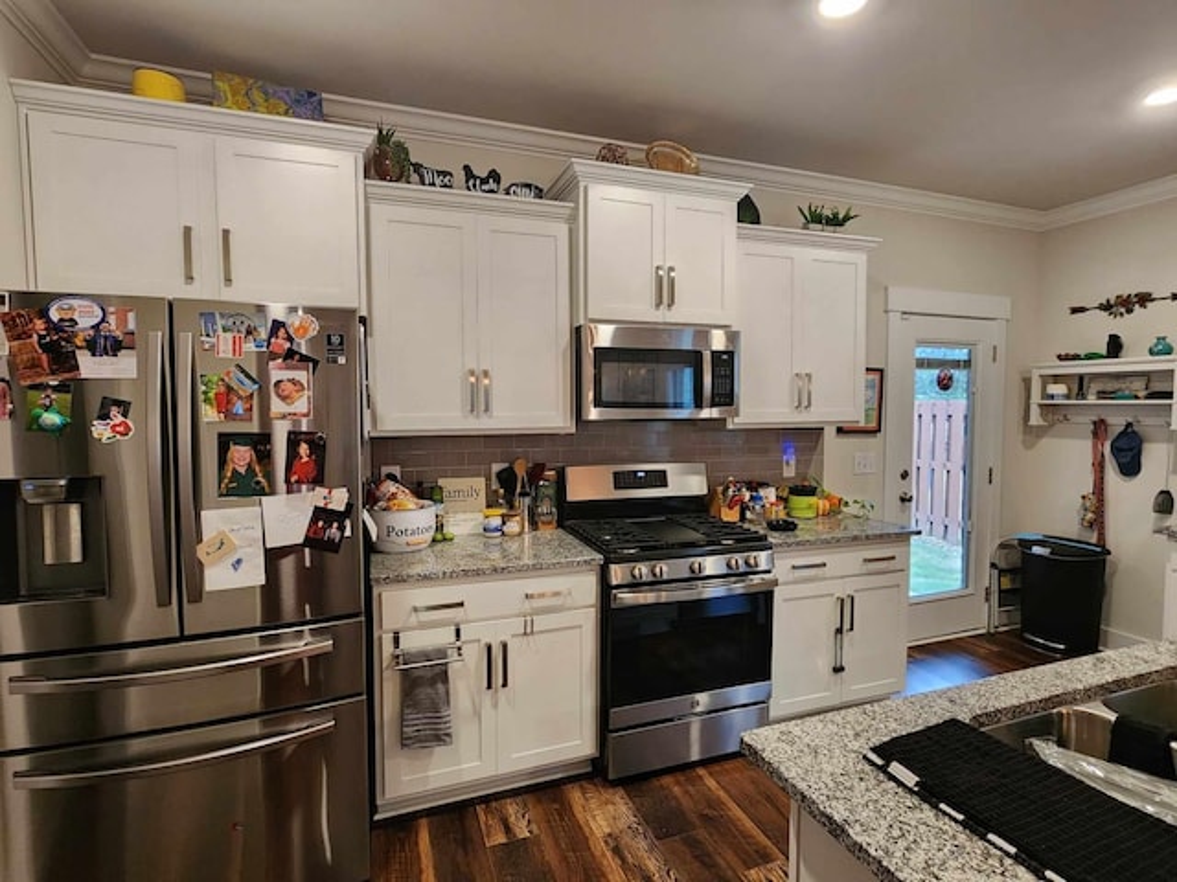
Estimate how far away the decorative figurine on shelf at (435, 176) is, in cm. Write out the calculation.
Edges: (411, 171), (454, 183)
Real size ≈ 19.0 cm
Size in the image = √((454 - 411)² + (183 - 171)²) = 45 px
Focal length ≈ 620 px
Distance from the camera = focal length · real size / size in the image = 620 · 19.0 / 45 = 261.8 cm
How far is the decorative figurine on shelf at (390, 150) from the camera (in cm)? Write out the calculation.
Edges: (388, 126), (389, 182)
Real size ≈ 21.9 cm
Size in the image = √((389 - 388)² + (182 - 126)²) = 56 px
Distance from the camera = focal length · real size / size in the image = 620 · 21.9 / 56 = 242.5 cm
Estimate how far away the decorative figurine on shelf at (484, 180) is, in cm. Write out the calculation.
Edges: (463, 176), (502, 181)
Real size ≈ 17.1 cm
Size in the image = √((502 - 463)² + (181 - 176)²) = 39 px
Distance from the camera = focal length · real size / size in the image = 620 · 17.1 / 39 = 271.8 cm
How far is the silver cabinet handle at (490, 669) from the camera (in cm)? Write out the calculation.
Edges: (489, 642), (490, 690)
Real size ≈ 18.0 cm
Size in the image = √((490 - 489)² + (690 - 642)²) = 48 px
Distance from the camera = focal length · real size / size in the image = 620 · 18.0 / 48 = 232.5 cm
